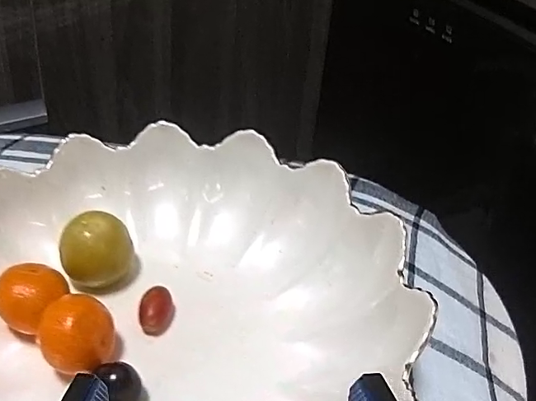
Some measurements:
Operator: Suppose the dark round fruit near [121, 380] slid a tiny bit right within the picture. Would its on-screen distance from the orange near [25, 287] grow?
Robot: yes
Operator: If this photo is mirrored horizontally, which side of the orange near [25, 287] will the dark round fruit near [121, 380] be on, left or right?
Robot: left
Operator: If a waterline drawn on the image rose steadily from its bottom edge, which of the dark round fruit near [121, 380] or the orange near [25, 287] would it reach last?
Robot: the orange
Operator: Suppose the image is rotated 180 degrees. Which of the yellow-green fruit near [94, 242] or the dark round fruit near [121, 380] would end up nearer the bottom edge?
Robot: the yellow-green fruit
